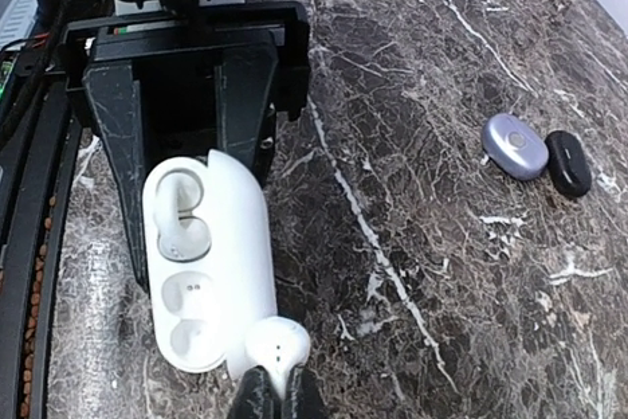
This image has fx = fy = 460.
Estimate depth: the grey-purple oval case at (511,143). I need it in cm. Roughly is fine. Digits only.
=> 33
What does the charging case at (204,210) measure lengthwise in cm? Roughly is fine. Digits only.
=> 6
